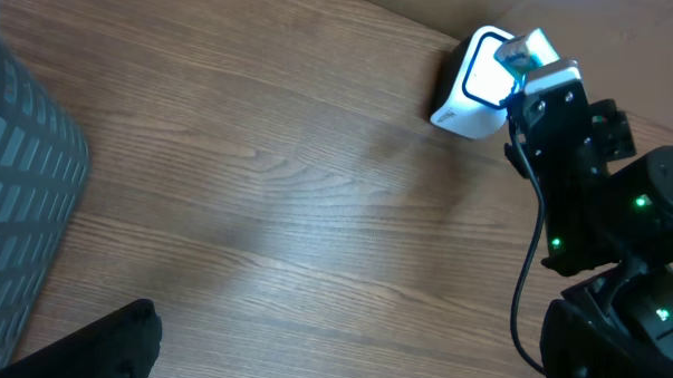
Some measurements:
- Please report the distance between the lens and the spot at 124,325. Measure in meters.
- 0.081 m
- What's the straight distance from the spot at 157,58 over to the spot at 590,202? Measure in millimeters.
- 474 mm
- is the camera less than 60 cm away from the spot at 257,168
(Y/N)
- Y
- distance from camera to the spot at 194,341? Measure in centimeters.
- 40.8 cm
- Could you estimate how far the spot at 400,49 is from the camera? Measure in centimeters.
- 51.8 cm
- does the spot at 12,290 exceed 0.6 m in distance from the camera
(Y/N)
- N
